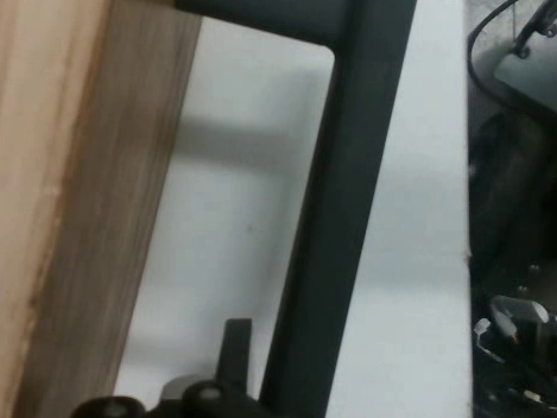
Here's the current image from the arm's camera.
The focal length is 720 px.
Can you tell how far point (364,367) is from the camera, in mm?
About 243 mm
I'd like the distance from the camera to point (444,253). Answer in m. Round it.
About 0.25 m
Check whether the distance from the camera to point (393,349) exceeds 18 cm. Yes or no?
Yes
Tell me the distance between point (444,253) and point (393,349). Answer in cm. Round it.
About 4 cm
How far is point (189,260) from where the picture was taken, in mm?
About 243 mm
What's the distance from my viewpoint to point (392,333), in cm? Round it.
About 24 cm
